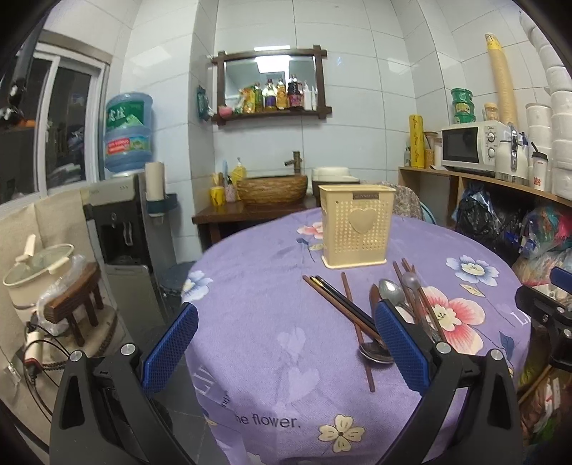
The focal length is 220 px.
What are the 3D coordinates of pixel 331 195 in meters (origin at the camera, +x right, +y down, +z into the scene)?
(0.078, -0.077, 0.373)

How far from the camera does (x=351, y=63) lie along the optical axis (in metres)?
1.130

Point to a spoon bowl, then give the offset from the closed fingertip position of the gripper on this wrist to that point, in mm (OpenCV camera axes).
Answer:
[374, 352], offset (95, 87, 71)

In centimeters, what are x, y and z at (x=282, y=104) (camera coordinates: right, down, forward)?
(-2.3, -83.4, 117.1)

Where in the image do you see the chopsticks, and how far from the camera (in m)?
[340,304], 0.301 m

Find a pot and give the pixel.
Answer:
(30, 290)

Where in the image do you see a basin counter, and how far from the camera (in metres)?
[265, 200], 1.035 metres

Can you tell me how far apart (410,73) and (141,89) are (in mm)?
1856

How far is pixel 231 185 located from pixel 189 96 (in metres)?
0.594

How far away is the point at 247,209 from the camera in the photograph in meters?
1.064

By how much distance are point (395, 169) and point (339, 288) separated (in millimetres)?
1382

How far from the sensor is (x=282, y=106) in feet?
3.852

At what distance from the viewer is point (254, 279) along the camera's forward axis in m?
0.398

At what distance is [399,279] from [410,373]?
1.092 ft

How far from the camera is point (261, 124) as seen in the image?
1.289 m

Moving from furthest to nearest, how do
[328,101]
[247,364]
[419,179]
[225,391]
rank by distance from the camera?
[419,179] → [328,101] → [247,364] → [225,391]

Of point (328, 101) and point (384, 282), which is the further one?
point (328, 101)

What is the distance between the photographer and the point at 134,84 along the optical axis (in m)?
0.787

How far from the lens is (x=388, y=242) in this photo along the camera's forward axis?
528 mm

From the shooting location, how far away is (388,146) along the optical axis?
1.337 metres

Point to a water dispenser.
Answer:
[118,222]
